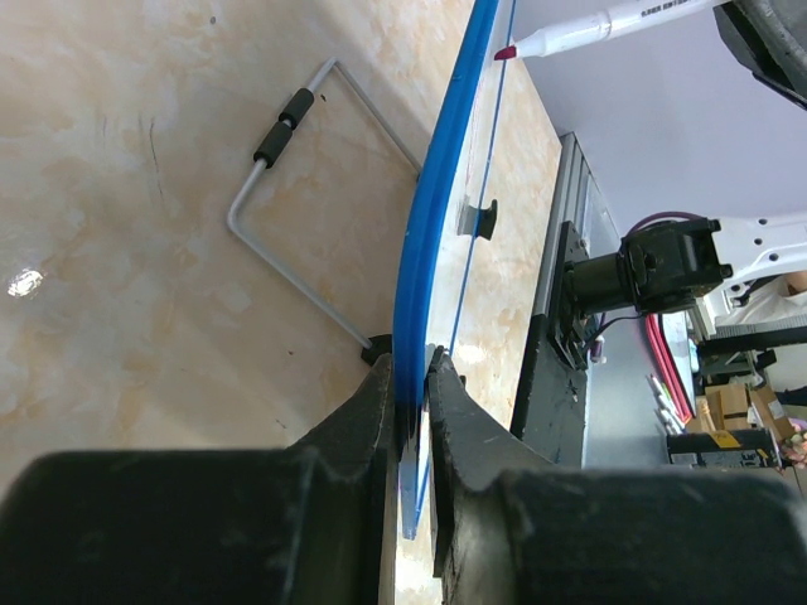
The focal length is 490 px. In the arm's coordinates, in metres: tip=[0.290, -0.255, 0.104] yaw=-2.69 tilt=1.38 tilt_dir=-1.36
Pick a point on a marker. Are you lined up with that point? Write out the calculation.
Marker: pixel (612, 19)
Where the gripper would land, going straight down: (239, 404)
Offset right in the picture ≈ 0.006 m
Offset up in the picture ≈ 0.098 m
Picture right, in the arm's axes = (cos(yaw), sin(yaw)) = (cos(-2.69), sin(-2.69)) = (-0.900, -0.436)
Picture up, in the arm's axes = (-sin(yaw), cos(yaw)) = (0.436, -0.900)
Move = offset right × picture right + offset up × picture up = 0.006 × (-0.900, -0.436) + 0.098 × (0.436, -0.900) = (0.037, -0.091) m
Target = tip + move = (0.290, -0.255) + (0.037, -0.091) = (0.327, -0.346) m
Distance to move = √(0.037² + (-0.091)²) = 0.098 m
Lined up (within 0.02 m)? 0.098 ≥ 0.02, so no
